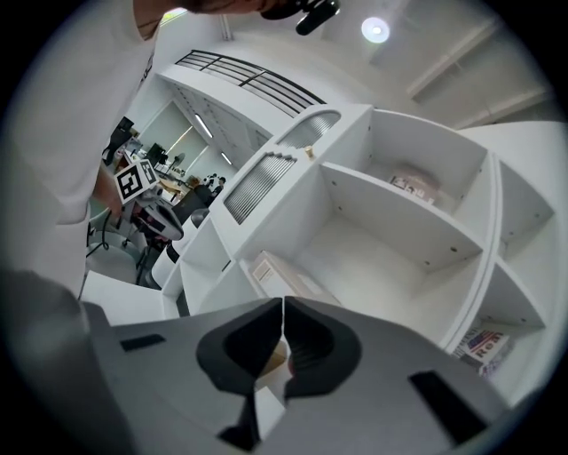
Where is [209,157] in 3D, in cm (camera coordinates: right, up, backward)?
(-338.6, 327.4, -523.4)

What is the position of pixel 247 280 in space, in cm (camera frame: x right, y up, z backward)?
(-10.8, -14.9, -37.0)

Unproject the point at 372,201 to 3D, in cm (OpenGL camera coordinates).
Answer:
(20.9, 6.7, -28.1)

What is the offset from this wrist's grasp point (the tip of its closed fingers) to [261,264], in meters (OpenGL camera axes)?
(-0.039, -0.018, -0.157)

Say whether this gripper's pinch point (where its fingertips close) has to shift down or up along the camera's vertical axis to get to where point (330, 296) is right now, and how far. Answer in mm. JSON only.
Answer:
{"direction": "down", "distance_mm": 148}

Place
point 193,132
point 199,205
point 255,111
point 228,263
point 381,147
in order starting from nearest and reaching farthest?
point 381,147, point 228,263, point 199,205, point 255,111, point 193,132

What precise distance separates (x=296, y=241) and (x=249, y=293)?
0.23m

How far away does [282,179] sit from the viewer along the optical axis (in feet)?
1.11

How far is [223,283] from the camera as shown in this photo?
1.058 feet

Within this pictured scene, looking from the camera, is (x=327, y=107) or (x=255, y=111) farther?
(x=255, y=111)

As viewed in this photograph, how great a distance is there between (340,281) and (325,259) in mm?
92

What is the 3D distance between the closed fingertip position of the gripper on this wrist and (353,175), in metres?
0.28

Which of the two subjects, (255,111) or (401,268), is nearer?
(401,268)

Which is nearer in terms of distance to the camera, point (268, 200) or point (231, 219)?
point (268, 200)

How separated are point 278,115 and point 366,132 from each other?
221.9 cm

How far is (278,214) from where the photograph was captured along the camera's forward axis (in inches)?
12.73

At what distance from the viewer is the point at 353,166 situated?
0.42 metres

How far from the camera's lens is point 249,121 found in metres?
1.96

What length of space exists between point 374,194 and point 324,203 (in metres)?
0.18

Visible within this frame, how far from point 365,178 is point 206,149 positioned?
692.8 cm

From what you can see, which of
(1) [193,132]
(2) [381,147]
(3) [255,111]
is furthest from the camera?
(1) [193,132]

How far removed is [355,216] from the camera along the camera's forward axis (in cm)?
40.5

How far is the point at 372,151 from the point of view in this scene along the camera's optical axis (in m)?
0.45

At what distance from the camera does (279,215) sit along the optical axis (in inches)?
12.89

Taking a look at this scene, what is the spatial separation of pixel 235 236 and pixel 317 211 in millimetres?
260

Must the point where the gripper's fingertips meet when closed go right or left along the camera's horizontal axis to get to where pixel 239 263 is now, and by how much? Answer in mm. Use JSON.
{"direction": "left", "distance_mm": 103}

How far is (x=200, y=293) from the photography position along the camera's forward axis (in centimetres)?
42.2
